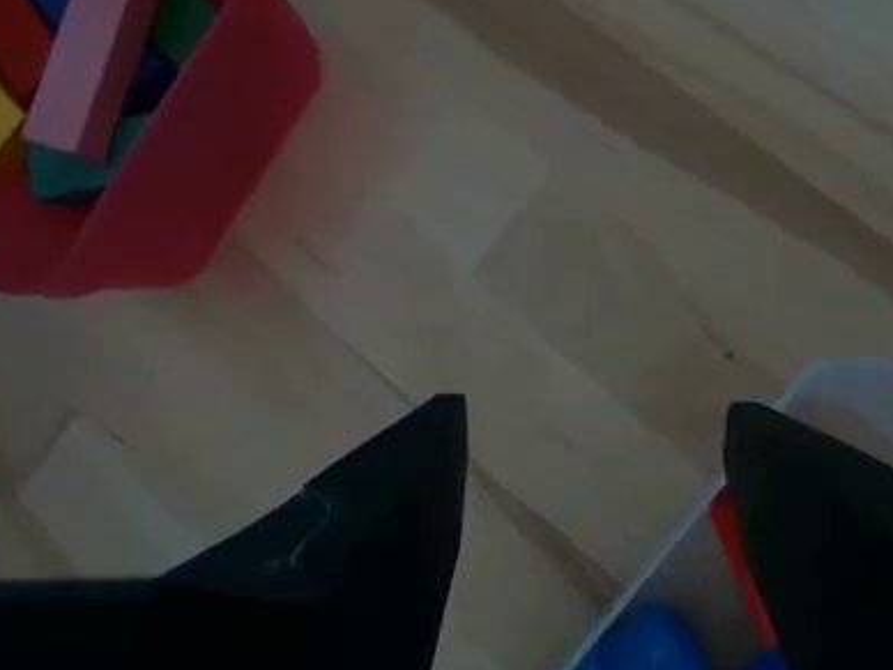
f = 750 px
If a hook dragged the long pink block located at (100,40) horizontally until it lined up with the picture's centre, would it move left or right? right
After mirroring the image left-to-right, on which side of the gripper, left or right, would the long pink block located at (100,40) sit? right
